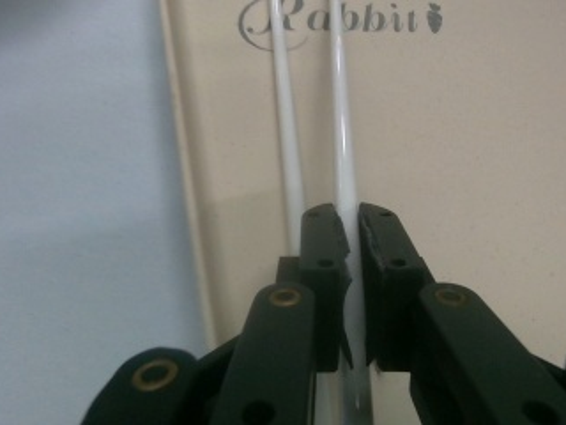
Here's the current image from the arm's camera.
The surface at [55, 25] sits 14.5 centimetres from the camera.
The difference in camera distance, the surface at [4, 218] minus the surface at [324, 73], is -3.8 centimetres.
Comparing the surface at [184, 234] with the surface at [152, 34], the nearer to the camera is the surface at [184, 234].
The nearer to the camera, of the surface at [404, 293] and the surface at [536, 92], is the surface at [404, 293].
